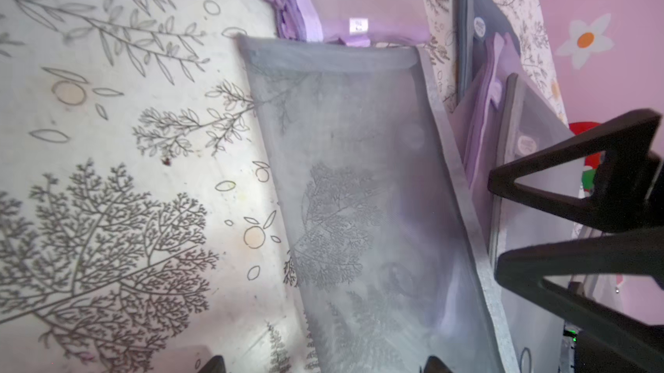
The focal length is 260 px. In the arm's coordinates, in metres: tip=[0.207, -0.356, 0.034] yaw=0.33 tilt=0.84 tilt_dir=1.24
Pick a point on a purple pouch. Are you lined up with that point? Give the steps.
Purple pouch: pixel (358, 10)
Where the gripper would land if lowered vertically: (299, 349)
Error right in the image ≈ 0.026 m
Error up in the image ≈ 0.162 m
Image right, in the arm's axes = (cos(yaw), sin(yaw)) = (cos(0.33), sin(0.33)) = (0.946, 0.324)
Image up, in the arm's axes = (-sin(yaw), cos(yaw)) = (-0.324, 0.946)
Move = error right · image right + error up · image up = 0.026 · (0.946, 0.324) + 0.162 · (-0.324, 0.946) = (-0.028, 0.162) m
Goal = tip + move = (0.207, -0.356) + (-0.028, 0.162) = (0.179, -0.194) m
Distance to move = √((-0.028)² + 0.162²) = 0.164 m
Lined up (within 0.02 m)? 0.164 ≥ 0.02, so no
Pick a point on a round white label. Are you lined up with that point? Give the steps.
Round white label: pixel (478, 20)
Where the gripper would land if lowered vertically: (299, 349)
Error right in the image ≈ 0.157 m
Error up in the image ≈ 0.225 m
Image right, in the arm's axes = (cos(yaw), sin(yaw)) = (cos(0.33), sin(0.33)) = (0.946, 0.324)
Image up, in the arm's axes = (-sin(yaw), cos(yaw)) = (-0.324, 0.946)
Move = error right · image right + error up · image up = 0.157 · (0.946, 0.324) + 0.225 · (-0.324, 0.946) = (0.076, 0.264) m
Goal = tip + move = (0.207, -0.356) + (0.076, 0.264) = (0.283, -0.092) m
Distance to move = √(0.076² + 0.264²) = 0.275 m
Lined up (within 0.02 m)? 0.275 ≥ 0.02, so no
